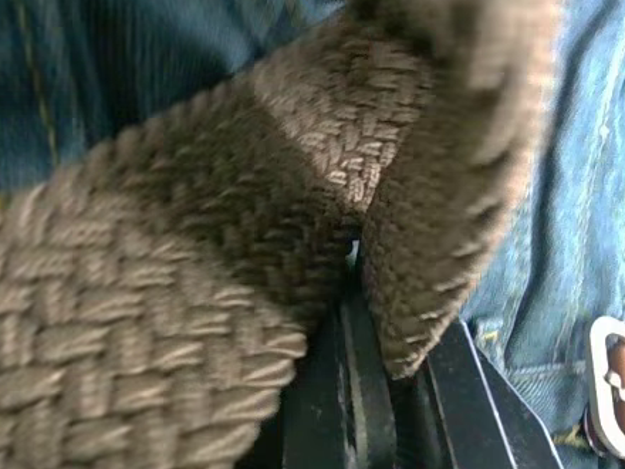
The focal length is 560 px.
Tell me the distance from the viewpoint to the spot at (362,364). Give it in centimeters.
6.4 cm.
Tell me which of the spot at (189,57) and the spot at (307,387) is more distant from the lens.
The spot at (189,57).
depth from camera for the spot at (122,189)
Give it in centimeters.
6.6 cm.
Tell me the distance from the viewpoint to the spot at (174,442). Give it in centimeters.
5.3 cm.
